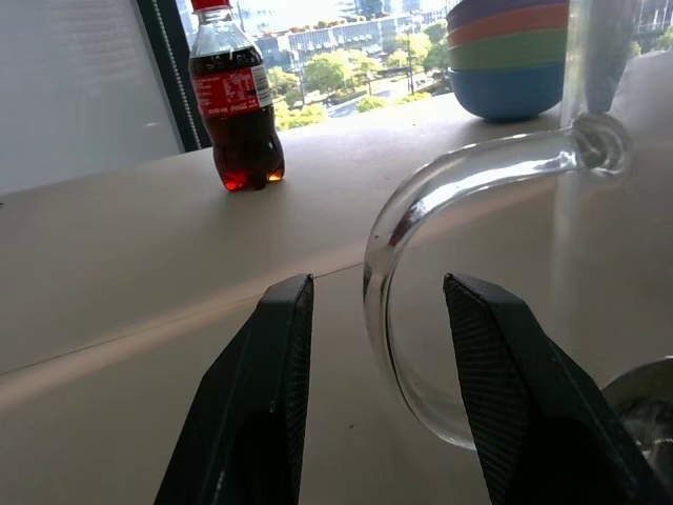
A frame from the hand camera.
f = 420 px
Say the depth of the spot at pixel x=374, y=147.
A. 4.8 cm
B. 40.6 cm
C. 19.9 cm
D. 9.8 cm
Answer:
B
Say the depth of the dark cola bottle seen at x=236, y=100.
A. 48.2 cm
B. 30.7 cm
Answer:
B
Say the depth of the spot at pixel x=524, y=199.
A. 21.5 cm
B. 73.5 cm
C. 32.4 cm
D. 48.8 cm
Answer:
A
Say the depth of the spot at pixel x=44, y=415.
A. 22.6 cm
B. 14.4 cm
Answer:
B
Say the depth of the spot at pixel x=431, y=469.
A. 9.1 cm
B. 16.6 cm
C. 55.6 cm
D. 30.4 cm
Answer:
A
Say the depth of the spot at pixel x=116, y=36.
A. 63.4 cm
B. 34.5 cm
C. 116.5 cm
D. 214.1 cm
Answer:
A
